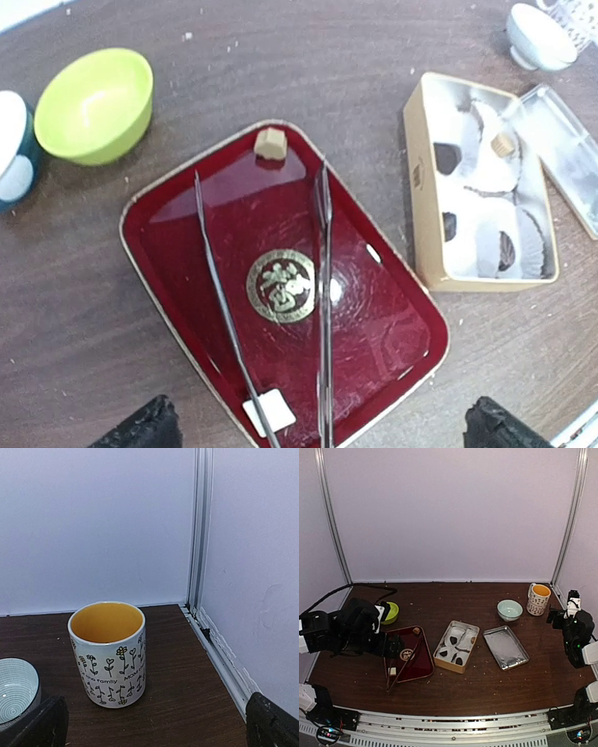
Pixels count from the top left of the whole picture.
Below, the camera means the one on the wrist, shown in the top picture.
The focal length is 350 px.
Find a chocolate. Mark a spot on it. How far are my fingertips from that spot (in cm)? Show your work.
Where the fingertips would meet: pixel (322, 421), depth ≈ 9.3 cm
Chocolate: pixel (446, 158), depth ≈ 29.6 cm
Ahead = object depth - fingertip depth = 29.6 - 9.3 = 20.3 cm
Right of the fingertips ≈ 11.4 cm
Down from the fingertips ≈ -12.6 cm
Total distance = √(ahead² + right² + down²) = √(20.3² + 11.4² + (-12.6)²) = 26.5 cm
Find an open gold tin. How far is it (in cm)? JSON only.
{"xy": [420, 205], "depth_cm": 27.7}
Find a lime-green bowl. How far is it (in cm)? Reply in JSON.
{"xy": [93, 103], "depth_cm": 27.0}
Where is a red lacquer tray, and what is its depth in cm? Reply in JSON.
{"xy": [186, 251], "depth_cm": 25.7}
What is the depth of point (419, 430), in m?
0.242
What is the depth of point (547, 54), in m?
0.326
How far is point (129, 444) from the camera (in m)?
0.065
